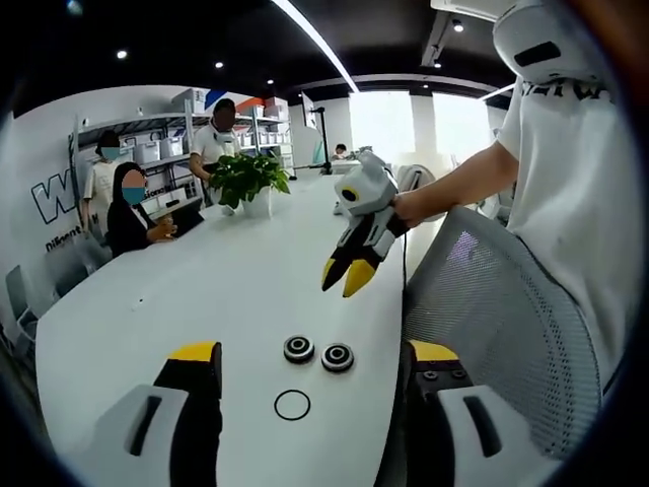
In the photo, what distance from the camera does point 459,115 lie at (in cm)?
388.0

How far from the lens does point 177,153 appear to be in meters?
1.927

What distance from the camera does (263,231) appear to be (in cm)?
75.1

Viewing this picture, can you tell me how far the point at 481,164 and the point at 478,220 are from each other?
120mm

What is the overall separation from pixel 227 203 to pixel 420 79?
5329mm

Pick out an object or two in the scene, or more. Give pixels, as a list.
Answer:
- ring (292, 405)

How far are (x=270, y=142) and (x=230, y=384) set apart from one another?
4.448 metres

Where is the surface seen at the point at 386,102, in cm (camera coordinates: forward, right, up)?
(438.7, 167.0, 365.0)

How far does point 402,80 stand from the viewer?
12.827ft

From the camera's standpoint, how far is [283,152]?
4.382m

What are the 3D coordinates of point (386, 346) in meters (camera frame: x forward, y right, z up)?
(0.277, 0.095, -0.144)

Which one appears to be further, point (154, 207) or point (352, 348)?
point (154, 207)

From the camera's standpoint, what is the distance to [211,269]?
0.534m

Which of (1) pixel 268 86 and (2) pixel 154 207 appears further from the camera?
(1) pixel 268 86

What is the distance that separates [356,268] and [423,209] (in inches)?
6.20

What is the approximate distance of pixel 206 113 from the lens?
7.214 ft

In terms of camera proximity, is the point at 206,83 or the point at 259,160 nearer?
the point at 259,160

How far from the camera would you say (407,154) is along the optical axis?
4737mm
